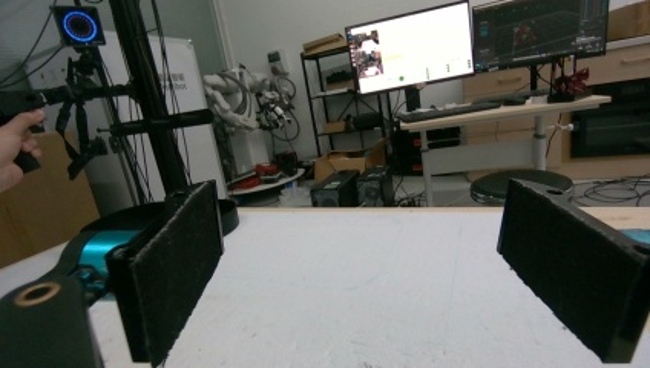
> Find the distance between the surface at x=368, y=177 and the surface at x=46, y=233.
Roughly 173.8 cm
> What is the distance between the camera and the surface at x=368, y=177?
Roughly 190.9 cm
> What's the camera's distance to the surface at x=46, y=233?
Roughly 172.5 cm
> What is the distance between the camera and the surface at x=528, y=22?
Roughly 154.6 cm
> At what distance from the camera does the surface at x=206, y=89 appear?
Roughly 277.0 cm
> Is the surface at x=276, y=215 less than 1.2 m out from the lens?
Yes
